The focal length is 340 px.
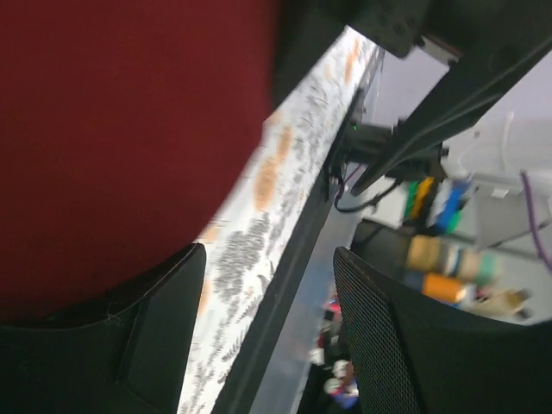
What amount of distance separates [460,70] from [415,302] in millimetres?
100

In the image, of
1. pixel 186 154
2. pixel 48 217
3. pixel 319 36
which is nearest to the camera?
pixel 48 217

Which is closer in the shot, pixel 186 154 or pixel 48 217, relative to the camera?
pixel 48 217

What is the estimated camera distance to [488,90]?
0.440ft

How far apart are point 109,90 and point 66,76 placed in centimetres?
1.4

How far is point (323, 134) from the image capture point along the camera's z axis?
0.38 metres

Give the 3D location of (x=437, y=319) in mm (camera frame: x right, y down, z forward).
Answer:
(35, 22, 69)

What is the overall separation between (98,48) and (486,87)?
5.41 inches

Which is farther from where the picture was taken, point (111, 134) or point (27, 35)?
point (111, 134)

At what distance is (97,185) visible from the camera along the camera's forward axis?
0.11 metres

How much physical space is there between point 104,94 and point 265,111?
10.8 centimetres

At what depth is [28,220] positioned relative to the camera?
0.290 ft

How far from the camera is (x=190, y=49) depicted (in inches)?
5.04

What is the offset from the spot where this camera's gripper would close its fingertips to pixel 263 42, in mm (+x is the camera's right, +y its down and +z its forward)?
(-1, -102, 19)

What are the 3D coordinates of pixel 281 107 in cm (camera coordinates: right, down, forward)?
(0.9, -7.3, 24.2)

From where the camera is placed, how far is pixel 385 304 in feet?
0.27

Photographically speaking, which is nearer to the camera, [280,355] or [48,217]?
[48,217]

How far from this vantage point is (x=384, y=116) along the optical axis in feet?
2.58

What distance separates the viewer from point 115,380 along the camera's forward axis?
0.07m

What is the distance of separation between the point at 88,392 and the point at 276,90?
0.521ft

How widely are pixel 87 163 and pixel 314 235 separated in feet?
1.29

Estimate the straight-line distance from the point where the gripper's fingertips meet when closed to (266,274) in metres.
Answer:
0.16

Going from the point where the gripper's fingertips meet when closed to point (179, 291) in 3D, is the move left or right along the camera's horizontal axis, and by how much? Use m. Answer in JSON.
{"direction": "left", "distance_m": 0.028}

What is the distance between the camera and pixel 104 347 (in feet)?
0.20

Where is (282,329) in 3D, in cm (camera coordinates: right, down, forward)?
(1.7, 15.3, 43.3)

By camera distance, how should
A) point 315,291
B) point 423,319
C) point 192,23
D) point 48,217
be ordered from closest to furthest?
point 423,319 → point 48,217 → point 192,23 → point 315,291

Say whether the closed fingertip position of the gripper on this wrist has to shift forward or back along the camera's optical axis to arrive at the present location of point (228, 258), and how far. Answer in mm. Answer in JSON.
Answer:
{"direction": "forward", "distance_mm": 70}
